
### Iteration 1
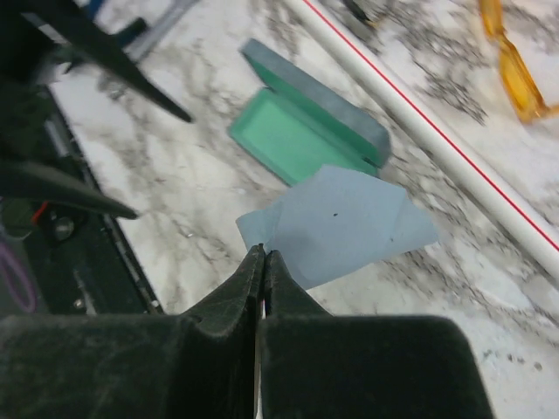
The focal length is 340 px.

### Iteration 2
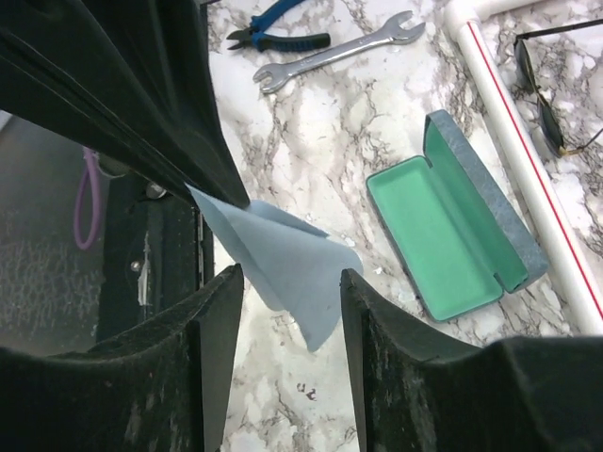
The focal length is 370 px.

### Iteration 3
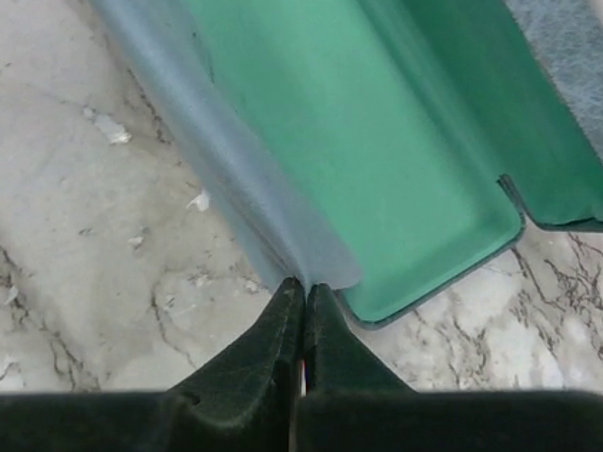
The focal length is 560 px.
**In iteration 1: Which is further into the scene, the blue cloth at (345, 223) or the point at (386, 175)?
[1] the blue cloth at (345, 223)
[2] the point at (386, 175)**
2

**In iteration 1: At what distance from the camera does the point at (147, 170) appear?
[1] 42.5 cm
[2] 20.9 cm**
1

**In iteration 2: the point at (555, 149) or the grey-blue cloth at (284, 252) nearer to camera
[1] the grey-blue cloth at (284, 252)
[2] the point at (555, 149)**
1

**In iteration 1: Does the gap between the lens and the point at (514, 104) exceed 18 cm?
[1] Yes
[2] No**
1

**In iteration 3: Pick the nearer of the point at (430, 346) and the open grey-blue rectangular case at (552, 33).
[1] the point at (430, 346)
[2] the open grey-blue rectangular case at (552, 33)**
2

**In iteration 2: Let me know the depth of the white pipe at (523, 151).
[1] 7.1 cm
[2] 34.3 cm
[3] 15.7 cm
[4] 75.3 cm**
2

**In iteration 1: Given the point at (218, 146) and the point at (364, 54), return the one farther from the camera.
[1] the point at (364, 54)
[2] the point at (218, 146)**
2

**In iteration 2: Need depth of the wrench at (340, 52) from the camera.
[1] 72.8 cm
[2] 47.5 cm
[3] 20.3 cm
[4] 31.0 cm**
2

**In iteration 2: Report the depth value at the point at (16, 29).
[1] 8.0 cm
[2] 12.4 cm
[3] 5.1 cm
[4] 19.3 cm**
1

